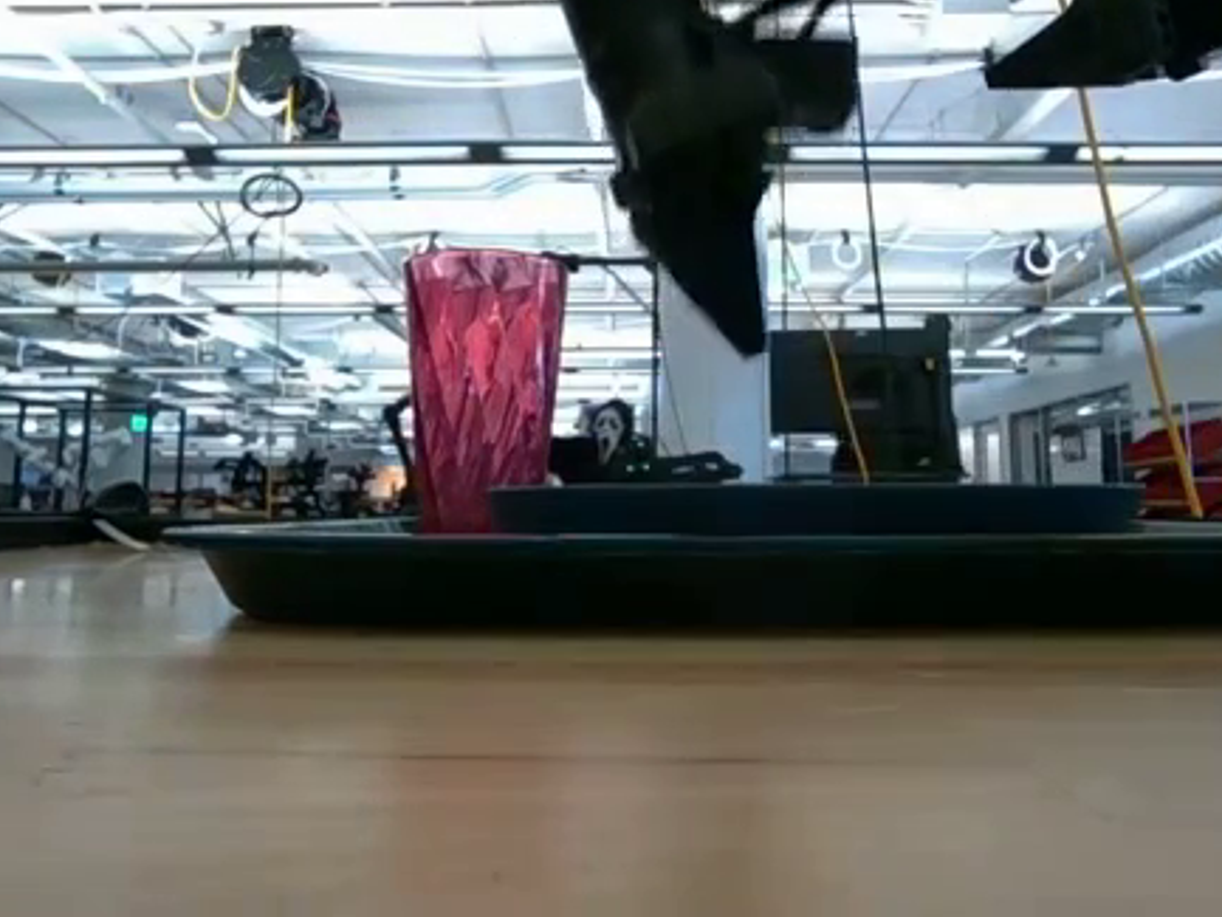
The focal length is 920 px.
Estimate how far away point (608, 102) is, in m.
0.397
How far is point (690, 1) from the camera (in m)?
0.394
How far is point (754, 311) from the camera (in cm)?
39.6
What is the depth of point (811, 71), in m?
0.384
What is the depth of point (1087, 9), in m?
0.392
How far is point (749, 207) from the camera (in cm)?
38.2
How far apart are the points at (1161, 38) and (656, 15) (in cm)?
20.9
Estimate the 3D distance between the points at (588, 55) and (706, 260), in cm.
10.0
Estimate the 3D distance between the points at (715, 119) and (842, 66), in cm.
10.0
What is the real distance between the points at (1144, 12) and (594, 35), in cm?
22.7
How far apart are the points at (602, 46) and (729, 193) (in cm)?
8.3
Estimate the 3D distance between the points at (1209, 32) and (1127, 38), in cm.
7.1
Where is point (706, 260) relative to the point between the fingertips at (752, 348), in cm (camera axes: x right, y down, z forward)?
-2.2, -3.6, -1.8
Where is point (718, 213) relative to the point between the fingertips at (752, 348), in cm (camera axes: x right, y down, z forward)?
-1.7, -5.6, -1.8
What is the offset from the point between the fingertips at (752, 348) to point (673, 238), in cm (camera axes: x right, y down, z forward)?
-3.6, -4.4, -2.4
